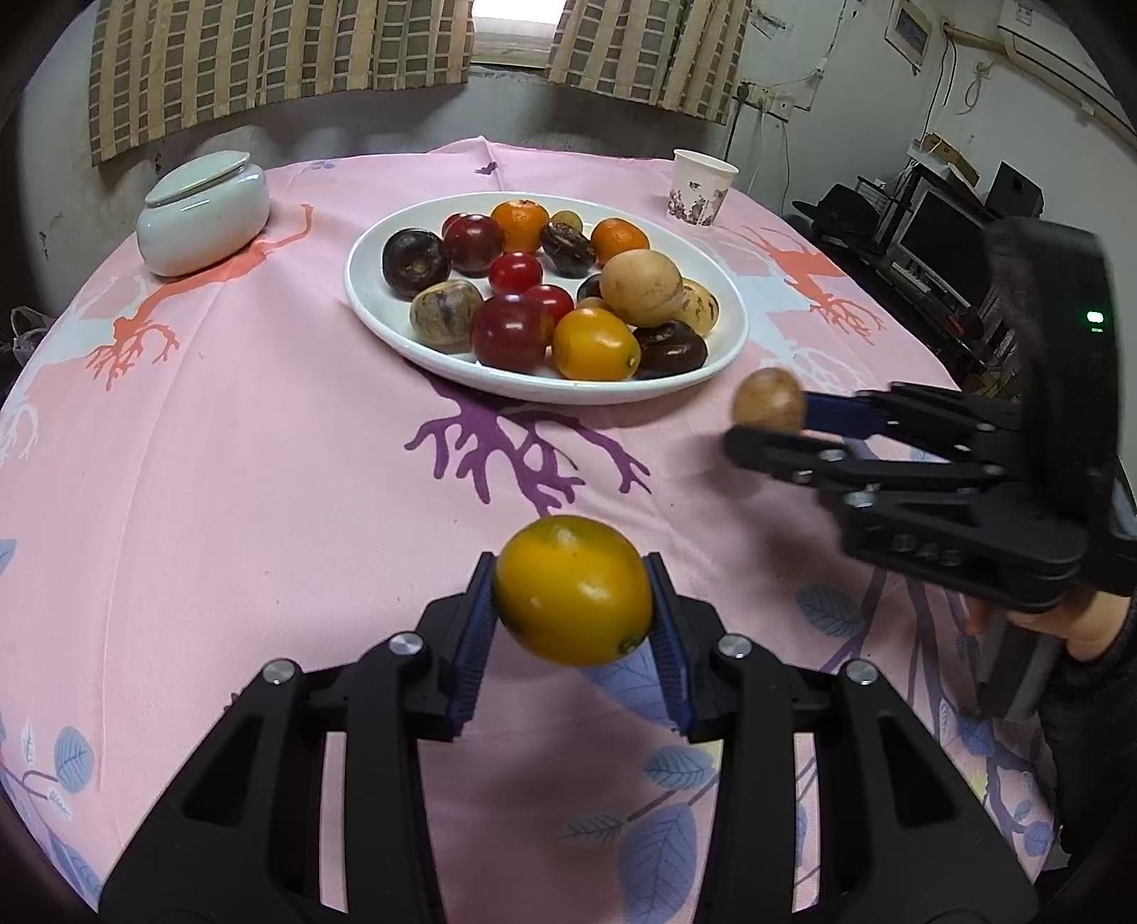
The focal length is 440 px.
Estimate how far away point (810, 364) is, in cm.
29.1
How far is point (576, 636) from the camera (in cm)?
9.2
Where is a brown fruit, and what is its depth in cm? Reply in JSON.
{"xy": [767, 399], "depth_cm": 16.0}
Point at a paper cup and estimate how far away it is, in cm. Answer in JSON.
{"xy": [701, 181], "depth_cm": 37.2}
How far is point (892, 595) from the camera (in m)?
0.176
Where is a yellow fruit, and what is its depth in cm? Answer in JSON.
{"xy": [570, 582], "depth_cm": 9.3}
